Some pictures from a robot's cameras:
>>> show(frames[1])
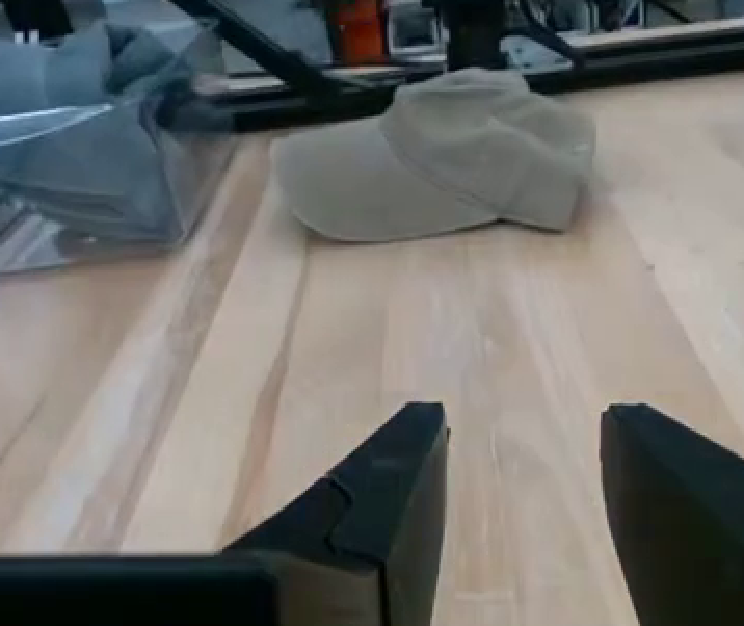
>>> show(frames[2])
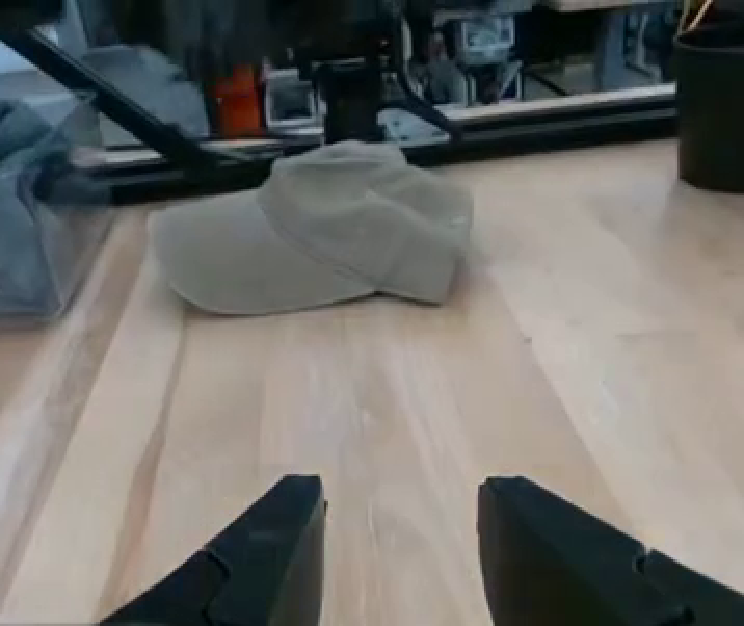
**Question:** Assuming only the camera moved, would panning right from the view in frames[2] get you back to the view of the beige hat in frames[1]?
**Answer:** no

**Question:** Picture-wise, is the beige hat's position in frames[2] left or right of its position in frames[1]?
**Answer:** left

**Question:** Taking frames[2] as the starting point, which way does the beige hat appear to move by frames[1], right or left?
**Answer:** right

